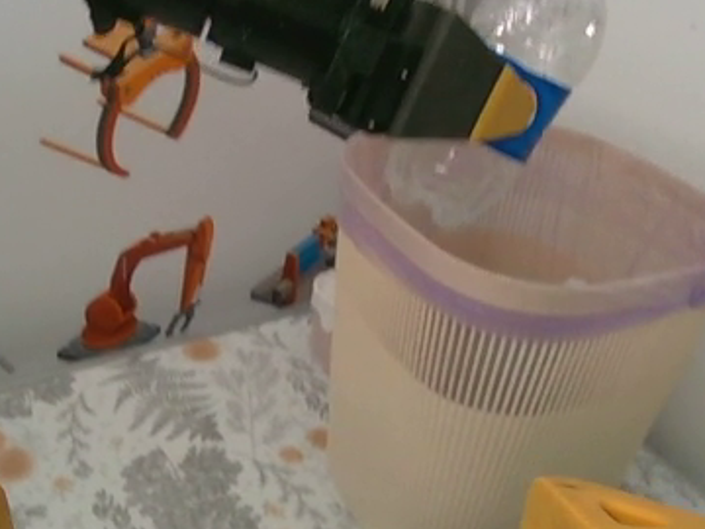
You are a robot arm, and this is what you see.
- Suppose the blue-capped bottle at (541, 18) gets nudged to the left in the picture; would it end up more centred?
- yes
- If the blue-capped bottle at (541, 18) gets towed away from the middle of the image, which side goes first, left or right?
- right
